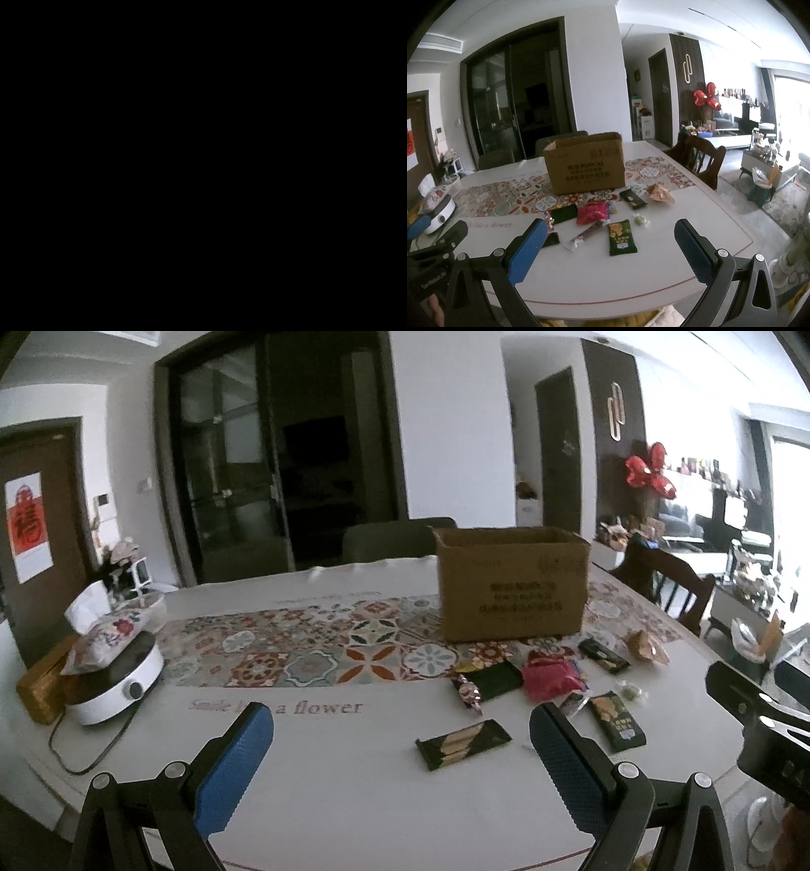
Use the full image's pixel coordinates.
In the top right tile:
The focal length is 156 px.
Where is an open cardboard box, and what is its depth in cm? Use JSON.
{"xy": [584, 163], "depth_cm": 43.5}
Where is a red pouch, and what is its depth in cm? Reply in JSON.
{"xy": [592, 213], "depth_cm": 34.7}
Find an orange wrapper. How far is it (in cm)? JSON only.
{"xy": [660, 193], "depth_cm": 37.2}
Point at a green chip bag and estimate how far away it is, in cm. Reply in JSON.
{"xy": [621, 237], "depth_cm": 28.9}
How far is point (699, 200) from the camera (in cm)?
37.0
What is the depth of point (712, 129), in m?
2.325
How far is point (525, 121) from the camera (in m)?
1.620
